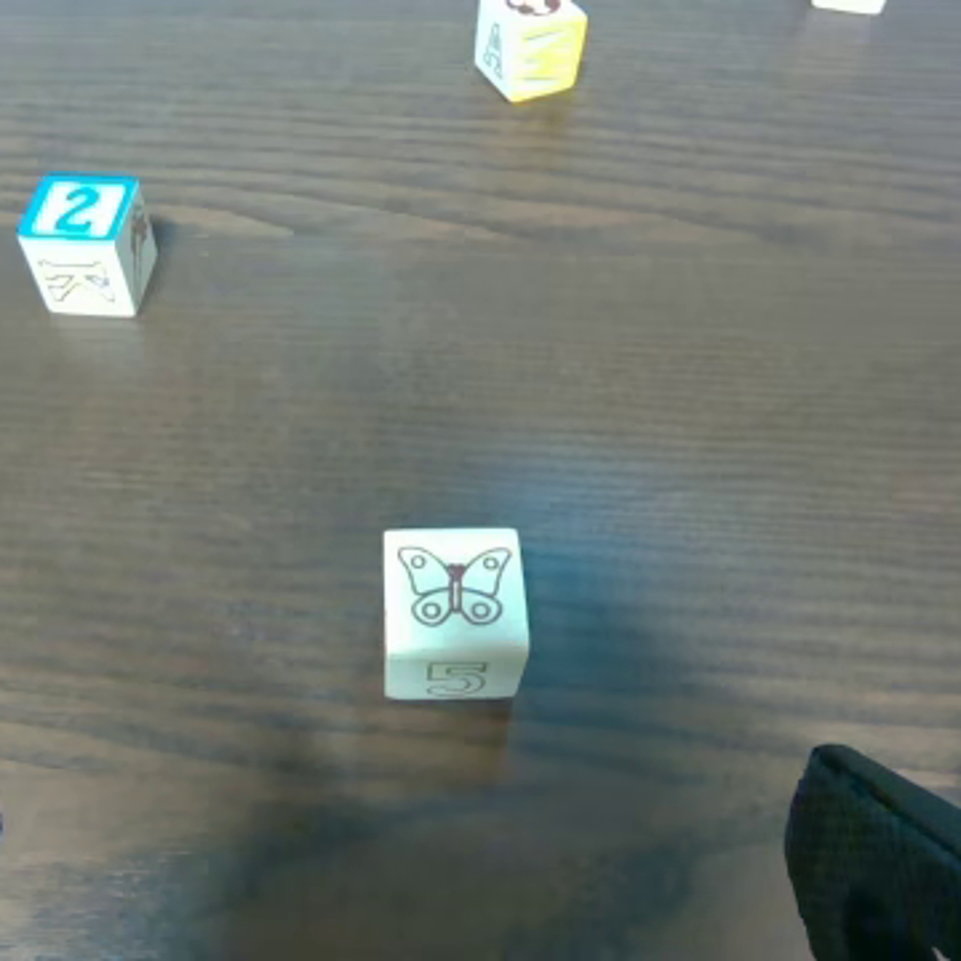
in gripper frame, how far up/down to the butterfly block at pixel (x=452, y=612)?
Down by 3.2 cm
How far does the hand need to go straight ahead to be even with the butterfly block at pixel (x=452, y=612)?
8.0 cm
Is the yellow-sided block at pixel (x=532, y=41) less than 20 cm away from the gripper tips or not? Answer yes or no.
No
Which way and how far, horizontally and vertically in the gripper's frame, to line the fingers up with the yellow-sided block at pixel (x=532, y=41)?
Right by 5.4 cm, up by 7.8 cm
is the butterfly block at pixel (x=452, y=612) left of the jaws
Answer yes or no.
No
